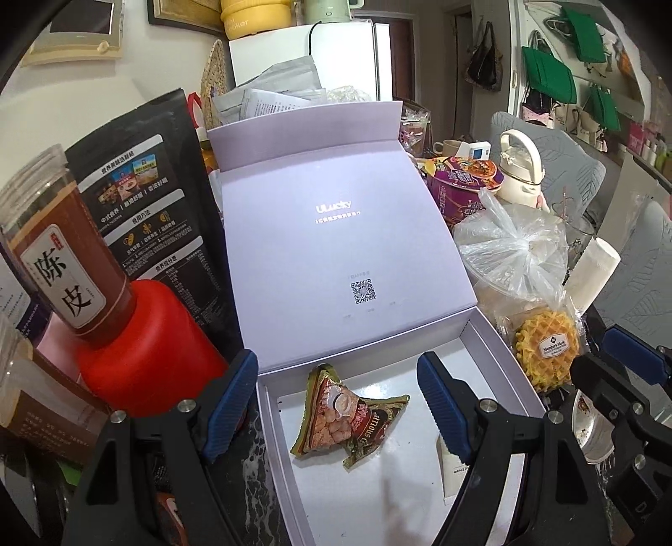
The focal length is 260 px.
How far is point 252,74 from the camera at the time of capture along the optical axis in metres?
0.582

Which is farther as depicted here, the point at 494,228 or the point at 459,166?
the point at 459,166

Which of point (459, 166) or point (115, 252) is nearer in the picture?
point (115, 252)

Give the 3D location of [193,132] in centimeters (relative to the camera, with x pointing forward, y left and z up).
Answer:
(16.6, 11.9, 12.9)

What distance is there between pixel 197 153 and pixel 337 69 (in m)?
0.706

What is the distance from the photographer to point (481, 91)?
4.673 feet

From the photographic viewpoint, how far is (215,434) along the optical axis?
64 mm

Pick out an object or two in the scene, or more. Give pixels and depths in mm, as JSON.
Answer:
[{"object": "snack packet", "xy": [342, 414], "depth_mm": 177}]

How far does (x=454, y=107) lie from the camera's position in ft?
7.058

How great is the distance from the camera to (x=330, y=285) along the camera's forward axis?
0.224 meters

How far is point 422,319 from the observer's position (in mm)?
220

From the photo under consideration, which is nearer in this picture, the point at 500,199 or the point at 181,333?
the point at 181,333

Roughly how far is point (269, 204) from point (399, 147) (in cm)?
17.5

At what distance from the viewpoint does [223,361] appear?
0.694 feet

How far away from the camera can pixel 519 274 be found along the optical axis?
0.207m

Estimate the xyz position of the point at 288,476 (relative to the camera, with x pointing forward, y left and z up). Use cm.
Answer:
(16.6, 3.8, -15.7)

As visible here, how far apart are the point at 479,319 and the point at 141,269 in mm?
322

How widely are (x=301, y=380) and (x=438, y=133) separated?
3412 mm
